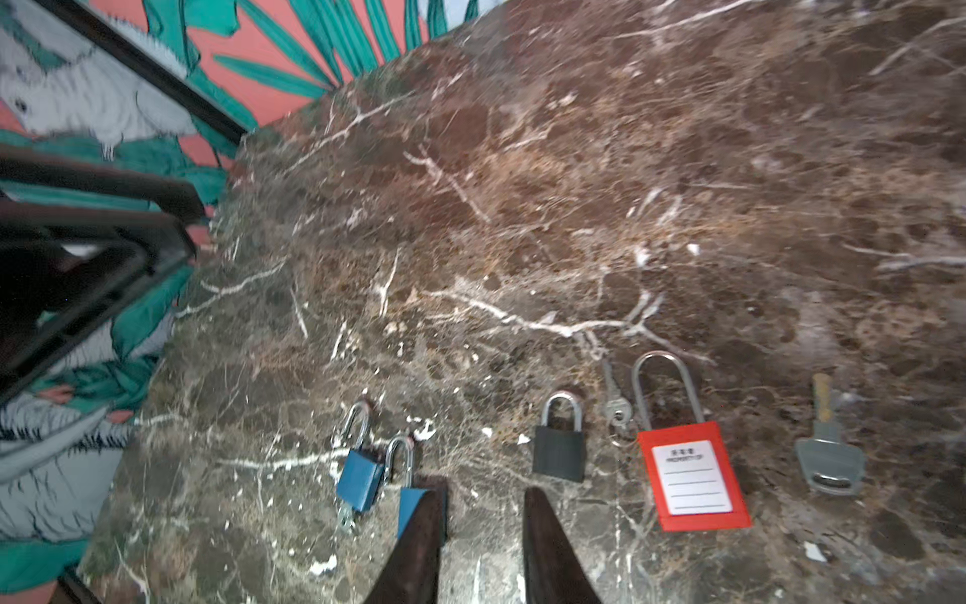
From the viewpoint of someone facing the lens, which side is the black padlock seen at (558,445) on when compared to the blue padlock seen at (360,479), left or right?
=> Left
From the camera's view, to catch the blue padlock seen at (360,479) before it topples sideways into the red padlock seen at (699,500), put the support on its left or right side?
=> Right
